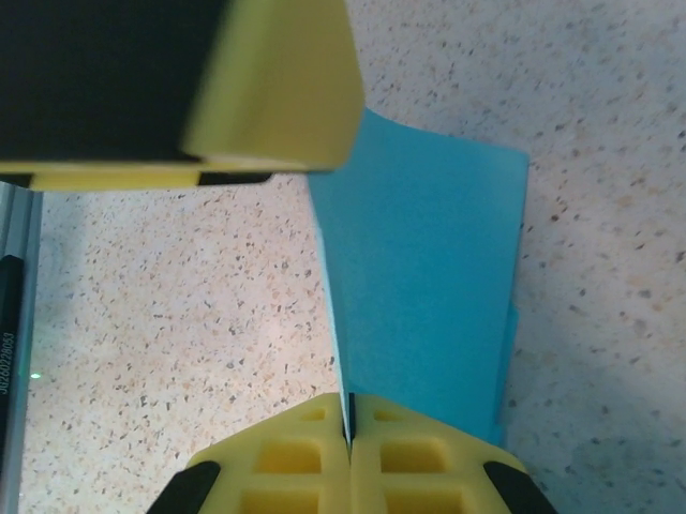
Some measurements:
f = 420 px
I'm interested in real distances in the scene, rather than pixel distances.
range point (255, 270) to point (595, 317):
0.139 m
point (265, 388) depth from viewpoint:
0.167 m
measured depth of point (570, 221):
0.138 m
